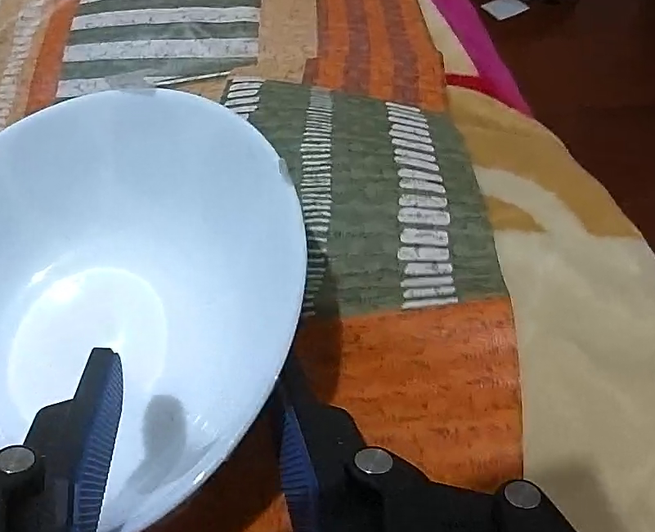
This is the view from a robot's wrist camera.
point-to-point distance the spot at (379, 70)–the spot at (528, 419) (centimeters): 18.9
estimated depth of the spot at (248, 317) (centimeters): 12.8
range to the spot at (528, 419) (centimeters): 10.8
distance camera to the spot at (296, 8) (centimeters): 28.0
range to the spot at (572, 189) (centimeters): 18.3
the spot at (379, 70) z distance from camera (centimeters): 24.2
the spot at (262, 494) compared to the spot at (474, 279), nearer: spot at (262, 494)
